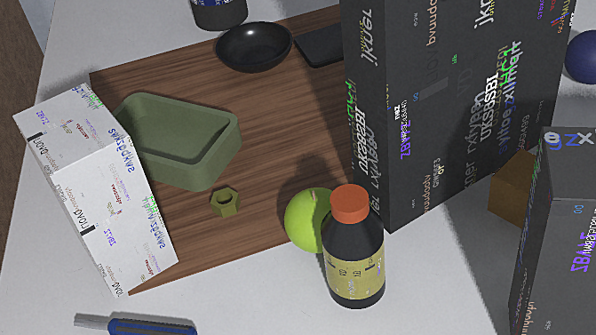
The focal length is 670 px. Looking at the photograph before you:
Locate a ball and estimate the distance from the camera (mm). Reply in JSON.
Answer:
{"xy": [592, 57], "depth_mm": 707}

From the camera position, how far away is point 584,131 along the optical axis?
413mm

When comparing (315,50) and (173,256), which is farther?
(315,50)

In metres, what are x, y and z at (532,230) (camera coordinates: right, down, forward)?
(0.157, 0.042, 0.445)

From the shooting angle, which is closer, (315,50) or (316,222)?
(316,222)

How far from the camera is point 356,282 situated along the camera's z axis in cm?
54.6

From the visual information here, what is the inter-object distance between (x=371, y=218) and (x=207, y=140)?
0.932ft

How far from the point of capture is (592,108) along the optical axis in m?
0.72

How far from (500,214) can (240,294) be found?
253 millimetres

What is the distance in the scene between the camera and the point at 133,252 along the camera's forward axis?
1.938ft

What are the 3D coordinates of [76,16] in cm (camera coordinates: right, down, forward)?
(-32.5, -22.2, 98.3)

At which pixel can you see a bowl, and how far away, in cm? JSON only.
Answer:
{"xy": [254, 46], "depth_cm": 86.6}

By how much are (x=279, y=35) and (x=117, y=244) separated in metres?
0.39

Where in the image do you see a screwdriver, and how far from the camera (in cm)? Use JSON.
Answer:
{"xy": [143, 330], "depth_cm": 56.7}

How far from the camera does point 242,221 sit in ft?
2.16

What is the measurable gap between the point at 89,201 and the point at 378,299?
0.26 meters

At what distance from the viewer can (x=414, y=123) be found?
1.801 ft

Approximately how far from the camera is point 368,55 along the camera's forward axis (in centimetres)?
50.6

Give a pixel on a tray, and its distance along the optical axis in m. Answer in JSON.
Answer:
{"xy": [179, 139], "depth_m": 0.753}

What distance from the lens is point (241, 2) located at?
90.4 cm
